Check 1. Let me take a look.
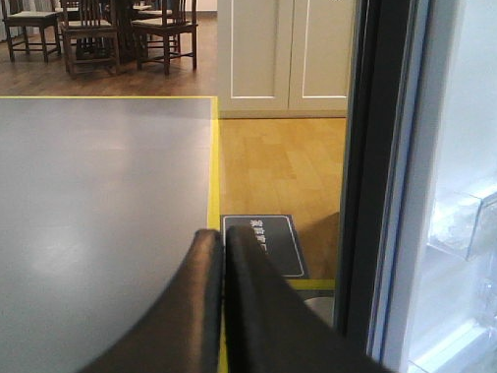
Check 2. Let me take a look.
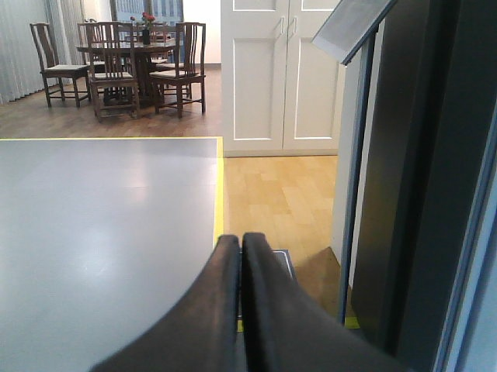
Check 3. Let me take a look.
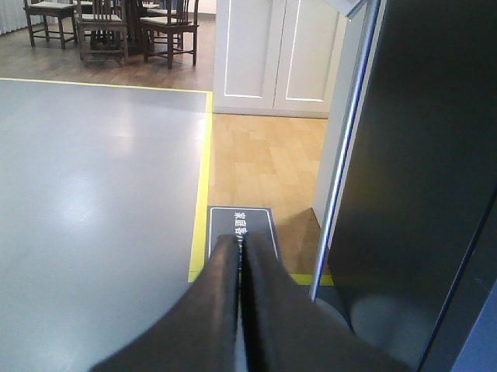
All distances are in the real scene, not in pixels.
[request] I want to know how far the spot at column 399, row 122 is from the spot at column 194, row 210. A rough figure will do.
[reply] They're about 3 ft apart.
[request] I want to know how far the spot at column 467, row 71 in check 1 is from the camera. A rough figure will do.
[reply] I'd say 2 ft.
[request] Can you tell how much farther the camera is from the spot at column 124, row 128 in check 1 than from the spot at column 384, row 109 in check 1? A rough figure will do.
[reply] About 8 ft further away.
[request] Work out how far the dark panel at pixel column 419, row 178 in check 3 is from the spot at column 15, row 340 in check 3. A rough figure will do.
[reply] Approximately 4 ft.
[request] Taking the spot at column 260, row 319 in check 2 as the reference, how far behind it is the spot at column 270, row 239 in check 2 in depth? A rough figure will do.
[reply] 6 ft more distance.
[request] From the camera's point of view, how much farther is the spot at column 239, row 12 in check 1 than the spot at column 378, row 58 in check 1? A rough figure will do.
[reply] It's 9 ft farther away.
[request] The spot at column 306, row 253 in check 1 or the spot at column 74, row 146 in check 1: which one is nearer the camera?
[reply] The spot at column 306, row 253 in check 1 is nearer the lens.
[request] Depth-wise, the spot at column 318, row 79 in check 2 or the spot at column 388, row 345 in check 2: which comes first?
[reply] The spot at column 388, row 345 in check 2 is the nearer one.
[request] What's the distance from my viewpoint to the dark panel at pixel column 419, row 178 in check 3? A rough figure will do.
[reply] Depth: 3 ft.
